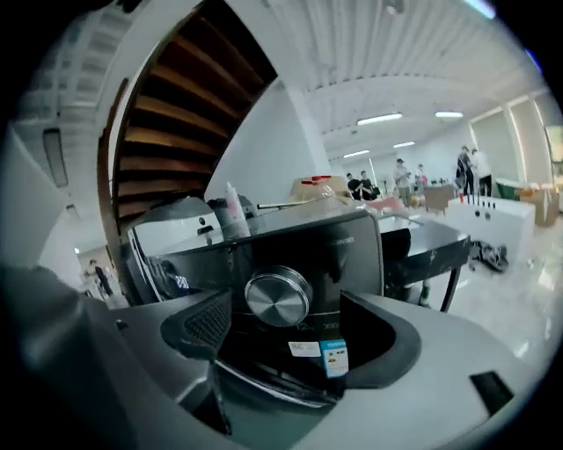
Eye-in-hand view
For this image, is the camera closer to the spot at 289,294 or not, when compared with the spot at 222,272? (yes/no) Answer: Yes.
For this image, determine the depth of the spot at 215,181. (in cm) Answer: 174.3 cm.
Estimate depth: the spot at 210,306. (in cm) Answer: 6.2 cm.
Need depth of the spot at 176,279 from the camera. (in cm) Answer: 19.2 cm.
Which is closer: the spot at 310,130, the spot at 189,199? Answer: The spot at 189,199.
